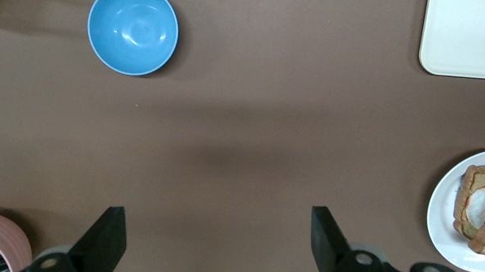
Q1. How should I move, left or right, to get my gripper in line with the blue bowl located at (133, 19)?
A1. Left

Q2. I need the approach-axis distance from the fingertips to the blue bowl. In cm, please.
A2. ~34.5 cm

